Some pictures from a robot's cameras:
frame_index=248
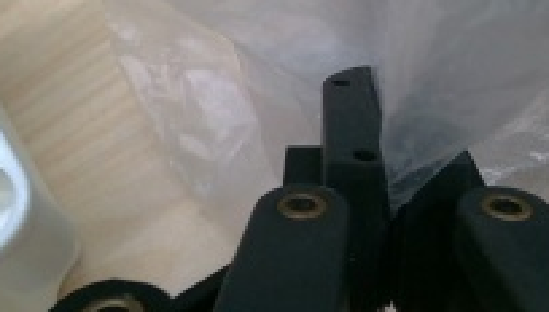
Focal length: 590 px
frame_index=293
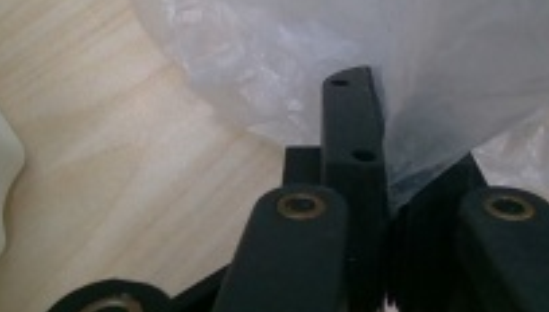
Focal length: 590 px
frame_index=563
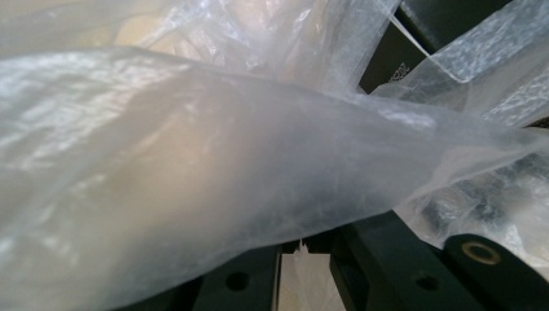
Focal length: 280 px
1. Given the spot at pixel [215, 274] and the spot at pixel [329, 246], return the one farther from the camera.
The spot at pixel [329, 246].
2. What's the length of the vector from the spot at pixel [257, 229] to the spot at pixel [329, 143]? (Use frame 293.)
22 mm.
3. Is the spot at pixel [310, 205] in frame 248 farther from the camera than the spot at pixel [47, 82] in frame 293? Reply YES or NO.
NO.
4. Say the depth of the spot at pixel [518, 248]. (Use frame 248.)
66 mm.
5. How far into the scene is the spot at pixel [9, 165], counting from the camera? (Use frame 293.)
141 mm.
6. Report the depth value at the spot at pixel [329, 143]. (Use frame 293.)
88 mm.
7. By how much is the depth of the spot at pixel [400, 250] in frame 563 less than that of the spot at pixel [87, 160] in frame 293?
91 mm.
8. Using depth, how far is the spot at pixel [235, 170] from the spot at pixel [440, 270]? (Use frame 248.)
104 mm.
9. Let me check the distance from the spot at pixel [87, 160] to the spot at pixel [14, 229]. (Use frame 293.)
23 mm.
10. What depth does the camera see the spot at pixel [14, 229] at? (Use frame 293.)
147 mm.
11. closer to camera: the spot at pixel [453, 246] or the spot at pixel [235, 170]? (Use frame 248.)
The spot at pixel [453, 246].
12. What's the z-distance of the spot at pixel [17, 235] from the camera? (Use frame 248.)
101 mm.
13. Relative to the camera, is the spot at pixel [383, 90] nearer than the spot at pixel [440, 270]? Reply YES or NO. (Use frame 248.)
NO.
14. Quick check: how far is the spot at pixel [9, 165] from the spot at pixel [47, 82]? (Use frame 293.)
25 mm.
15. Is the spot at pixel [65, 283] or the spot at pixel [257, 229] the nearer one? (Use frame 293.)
The spot at pixel [257, 229].
